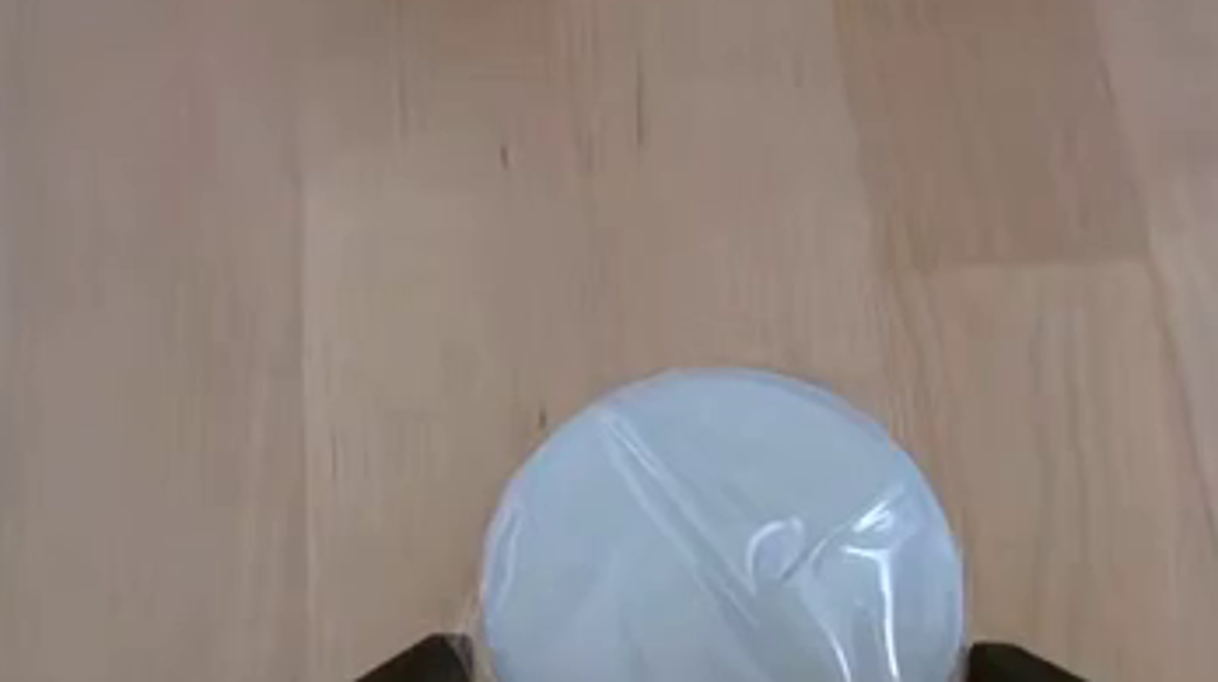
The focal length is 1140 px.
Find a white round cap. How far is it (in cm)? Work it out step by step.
Pixel: (722, 550)
Edges: (484, 606), (960, 606)
Apparent size = 960 - 484 = 476 px
Actual size ≈ 4.3 cm
Depth = focal length × actual size / apparent size = 1140 × 4.3 / 476 = 10.3 cm
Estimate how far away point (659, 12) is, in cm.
19.4
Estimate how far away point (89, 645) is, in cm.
16.2
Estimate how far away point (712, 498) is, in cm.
10.2
